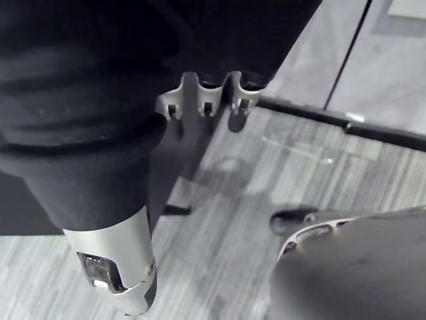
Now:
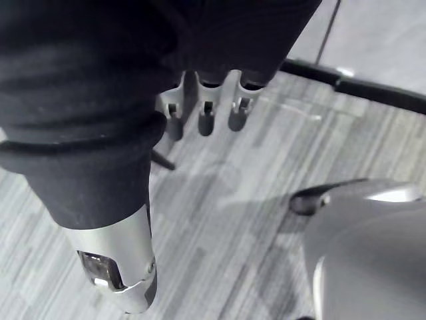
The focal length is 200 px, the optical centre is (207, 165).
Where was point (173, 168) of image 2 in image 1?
[188, 212]
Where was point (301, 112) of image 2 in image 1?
[312, 155]
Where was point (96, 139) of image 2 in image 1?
on the gripper
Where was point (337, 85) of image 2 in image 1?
[347, 127]
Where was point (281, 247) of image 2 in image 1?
hidden
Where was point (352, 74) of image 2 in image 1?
[362, 119]
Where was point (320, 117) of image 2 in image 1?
[332, 161]
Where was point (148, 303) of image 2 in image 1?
on the gripper
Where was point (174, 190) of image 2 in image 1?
[190, 235]
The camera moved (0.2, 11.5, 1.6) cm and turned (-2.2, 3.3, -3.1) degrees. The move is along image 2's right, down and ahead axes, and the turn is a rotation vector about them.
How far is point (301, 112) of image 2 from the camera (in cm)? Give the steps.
Same point in image 1: (312, 155)
Lens distortion: small
With the camera's turn undone = (312, 155) rotated by (2.2, -3.3, 3.1) degrees = (299, 153)
Shift in y = 153 − 112 = 41 px
Pixels from centre = 153 − 165 = -12 px
Depth = (focal length × move down − pixels from centre × move ahead) / shift = (200 × 11.5 − (-12) × 1.6) / 41 = (2300 − (-19.2)) / 41 = 2319.2 / 41 = 56.6 cm
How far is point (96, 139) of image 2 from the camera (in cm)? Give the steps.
Same point in image 1: it moves with the camera, so can't triangulate
Depth by eye ≈ 4.9 cm
